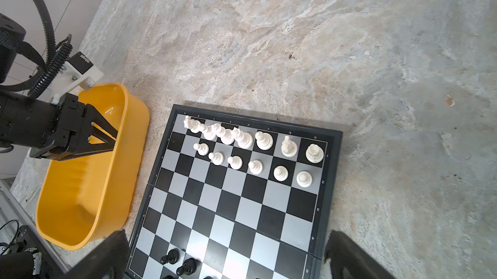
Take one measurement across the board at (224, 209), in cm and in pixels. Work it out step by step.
Real size ~ 25.0 cm
Opposite edges: (143, 196), (326, 226)
Size in the image = sqrt((326 - 143)**2 + (226 - 196)**2) = 185 px
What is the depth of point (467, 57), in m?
0.22
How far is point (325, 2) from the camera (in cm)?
30.5
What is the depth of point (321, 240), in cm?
21.0
